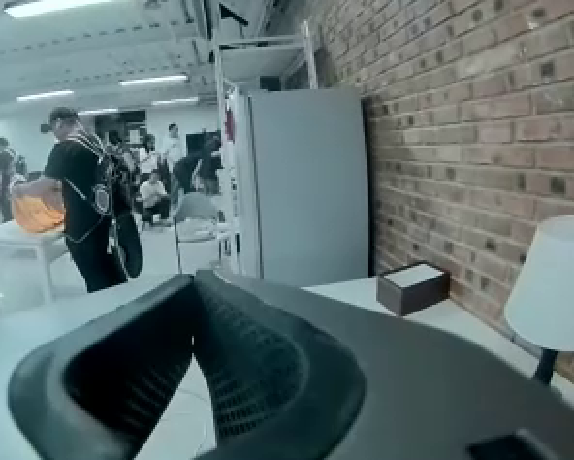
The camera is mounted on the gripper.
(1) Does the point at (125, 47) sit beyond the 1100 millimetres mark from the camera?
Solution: yes
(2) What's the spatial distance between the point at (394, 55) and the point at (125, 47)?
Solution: approximately 327.8 centimetres
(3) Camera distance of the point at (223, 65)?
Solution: approximately 169.4 centimetres
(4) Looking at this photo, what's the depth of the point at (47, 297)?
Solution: approximately 152.1 centimetres
